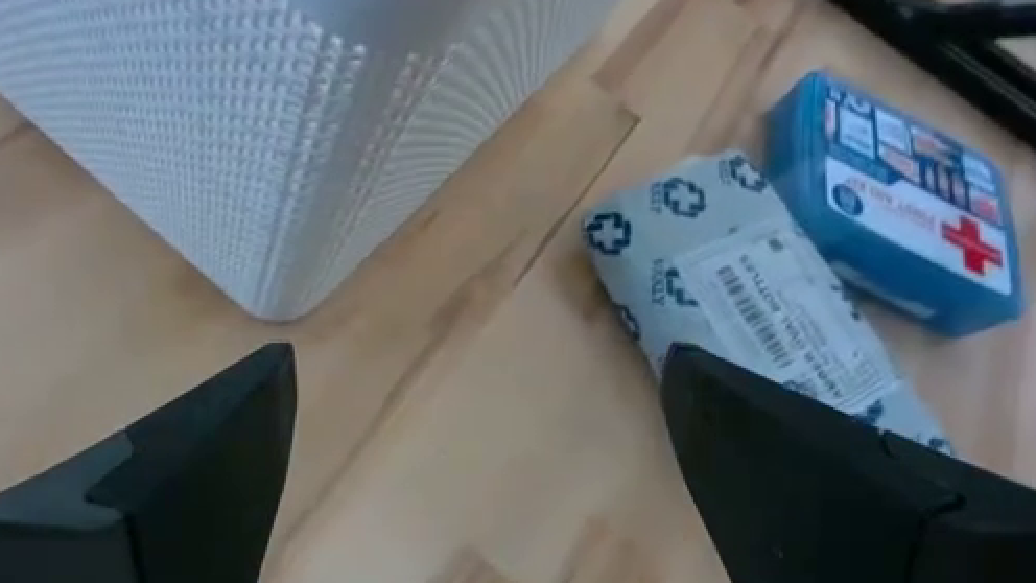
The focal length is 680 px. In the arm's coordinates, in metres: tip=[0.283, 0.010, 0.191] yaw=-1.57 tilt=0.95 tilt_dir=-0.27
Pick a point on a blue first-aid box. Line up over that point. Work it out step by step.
Blue first-aid box: at (897, 199)
Going straight down, the gripper lands at: (276, 552)
Gap right in the picture ~ 0.361 m
Gap up in the picture ~ 0.214 m
Picture right, in the arm's axes = (cos(yaw), sin(yaw)) = (cos(-1.57), sin(-1.57)) = (0.001, -1.000)
Picture up, in the arm's axes = (-sin(yaw), cos(yaw)) = (1.000, 0.001)
Move = gap right * picture right + gap up * picture up = 0.361 * (0.001, -1.000) + 0.214 * (1.000, 0.001) = (0.214, -0.361) m
Goal = tip + move = (0.283, 0.010) + (0.214, -0.361) = (0.497, -0.351) m
Distance to move = sqrt(0.214**2 + (-0.361)**2) = 0.420 m
Lined up to begin with (within 0.02 m)? 0.420 >= 0.02, so no
